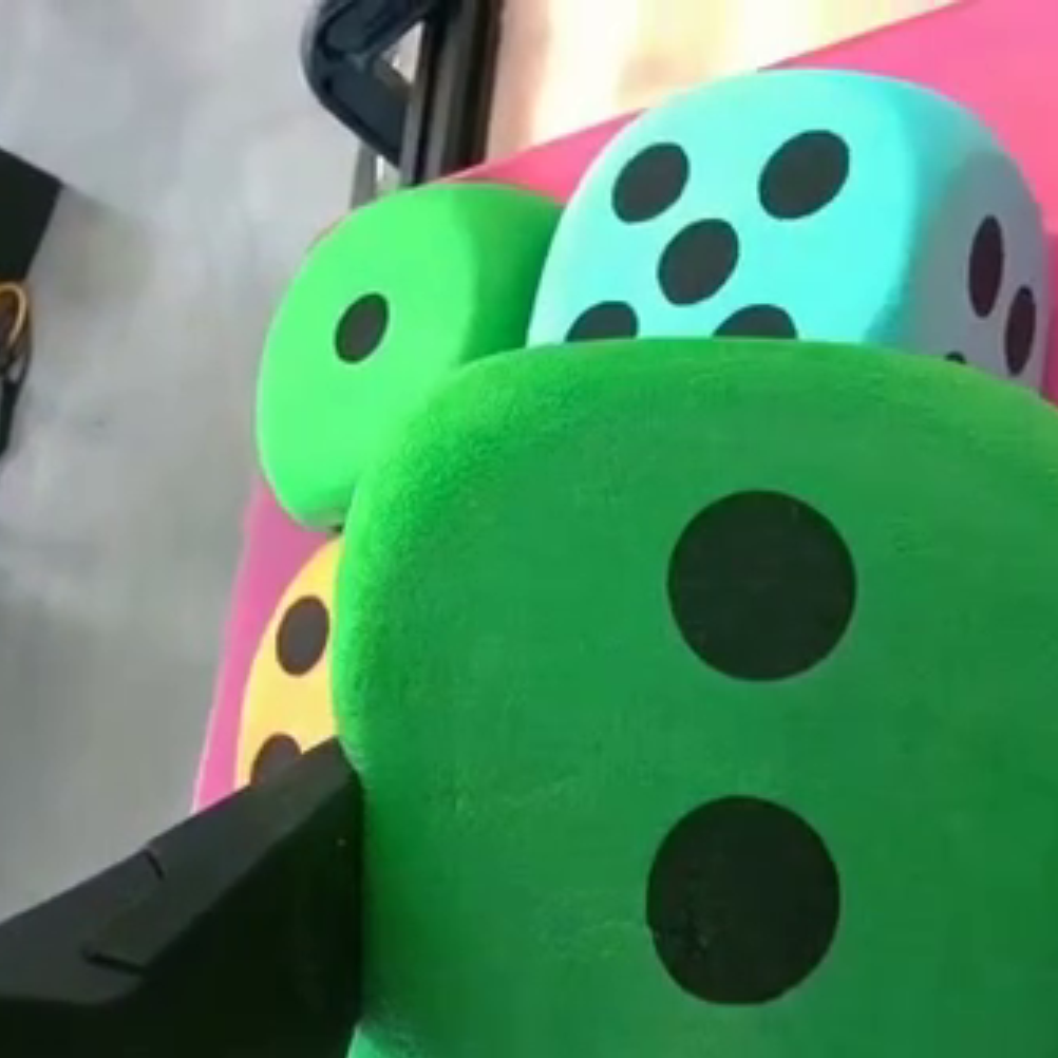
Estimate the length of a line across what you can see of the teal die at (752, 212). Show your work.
Actual span ≈ 9.3 cm
Edge pixels: (573, 197), (1043, 238)
Span in pixels = sqrt((1043 - 573)^2 + (238 - 197)^2) = 472 px
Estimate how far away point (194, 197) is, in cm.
229.3
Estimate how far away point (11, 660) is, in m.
2.25
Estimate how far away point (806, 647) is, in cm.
9.0
